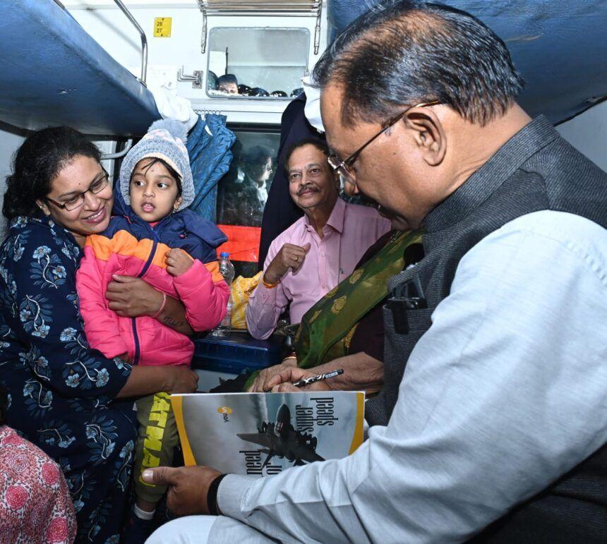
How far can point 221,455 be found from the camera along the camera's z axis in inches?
47.3

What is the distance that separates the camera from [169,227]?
2340 mm

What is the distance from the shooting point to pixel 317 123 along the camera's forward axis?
2377 mm

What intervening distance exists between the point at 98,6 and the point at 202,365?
2499 mm

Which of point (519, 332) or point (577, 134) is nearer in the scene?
point (519, 332)

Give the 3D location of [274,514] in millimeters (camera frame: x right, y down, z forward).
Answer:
(-52, 427, 891)

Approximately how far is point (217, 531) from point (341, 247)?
1565mm

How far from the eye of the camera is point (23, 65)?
1732 mm

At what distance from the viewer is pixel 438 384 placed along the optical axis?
0.70 metres

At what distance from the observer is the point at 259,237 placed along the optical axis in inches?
125

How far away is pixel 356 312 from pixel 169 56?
2426 millimetres

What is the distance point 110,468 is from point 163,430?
242 millimetres

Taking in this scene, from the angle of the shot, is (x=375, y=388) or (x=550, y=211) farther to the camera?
(x=375, y=388)

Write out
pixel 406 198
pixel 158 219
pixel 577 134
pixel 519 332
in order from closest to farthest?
pixel 519 332
pixel 406 198
pixel 158 219
pixel 577 134

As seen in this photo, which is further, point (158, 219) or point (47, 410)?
point (158, 219)

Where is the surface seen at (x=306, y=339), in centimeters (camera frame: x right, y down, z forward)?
(1, 24, 180)

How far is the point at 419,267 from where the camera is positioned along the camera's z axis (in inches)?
35.7

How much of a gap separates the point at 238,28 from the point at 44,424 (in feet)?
8.39

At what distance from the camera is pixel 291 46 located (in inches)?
126

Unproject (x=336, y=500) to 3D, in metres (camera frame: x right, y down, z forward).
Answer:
(0.05, 0.37, 0.81)

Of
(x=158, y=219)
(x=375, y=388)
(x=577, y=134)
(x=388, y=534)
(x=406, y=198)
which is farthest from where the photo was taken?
(x=577, y=134)

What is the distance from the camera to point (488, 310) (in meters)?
0.66

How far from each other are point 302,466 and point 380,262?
862 millimetres
